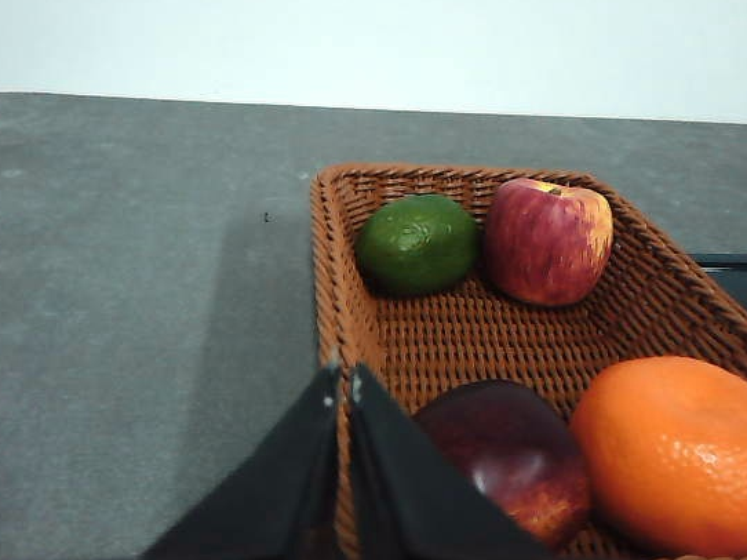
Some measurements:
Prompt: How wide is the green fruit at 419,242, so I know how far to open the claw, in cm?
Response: 7.2

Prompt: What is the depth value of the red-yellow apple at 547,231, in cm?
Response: 33.7

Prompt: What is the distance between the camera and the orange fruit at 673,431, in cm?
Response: 21.2

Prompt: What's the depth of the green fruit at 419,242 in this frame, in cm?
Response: 34.3

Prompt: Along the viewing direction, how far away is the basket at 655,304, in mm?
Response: 328

